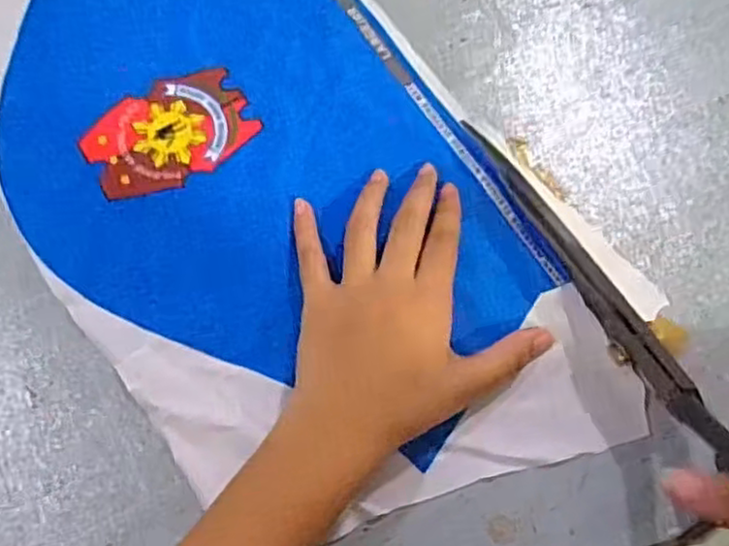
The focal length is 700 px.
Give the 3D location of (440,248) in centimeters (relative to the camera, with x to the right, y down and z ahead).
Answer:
(3.8, -1.2, 36.2)

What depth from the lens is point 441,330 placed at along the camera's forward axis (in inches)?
13.34

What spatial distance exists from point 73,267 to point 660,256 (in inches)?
12.45

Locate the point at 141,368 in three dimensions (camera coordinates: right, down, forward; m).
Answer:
(-0.113, 0.048, 0.348)

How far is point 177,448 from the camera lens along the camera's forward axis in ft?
1.098

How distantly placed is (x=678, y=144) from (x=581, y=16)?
9.9cm

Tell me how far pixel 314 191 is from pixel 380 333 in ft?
0.329

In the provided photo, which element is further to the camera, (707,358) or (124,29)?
(124,29)

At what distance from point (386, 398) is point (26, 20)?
1.056 feet

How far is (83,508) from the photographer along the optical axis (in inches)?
12.89

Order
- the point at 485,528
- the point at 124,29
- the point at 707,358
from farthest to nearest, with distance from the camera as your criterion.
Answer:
1. the point at 124,29
2. the point at 707,358
3. the point at 485,528

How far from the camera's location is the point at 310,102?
0.412m

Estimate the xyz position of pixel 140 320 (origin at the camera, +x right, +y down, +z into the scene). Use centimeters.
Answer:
(-11.8, 2.5, 36.2)

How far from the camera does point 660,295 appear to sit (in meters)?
0.379

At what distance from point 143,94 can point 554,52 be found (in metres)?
0.245

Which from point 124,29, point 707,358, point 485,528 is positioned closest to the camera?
point 485,528

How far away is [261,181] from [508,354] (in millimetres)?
166

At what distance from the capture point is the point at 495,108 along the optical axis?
0.412 meters

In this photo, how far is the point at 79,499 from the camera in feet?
1.080

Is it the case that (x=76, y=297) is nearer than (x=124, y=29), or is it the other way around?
(x=76, y=297)

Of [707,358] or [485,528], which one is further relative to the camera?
[707,358]

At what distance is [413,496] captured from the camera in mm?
333

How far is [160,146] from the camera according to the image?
1.314 ft
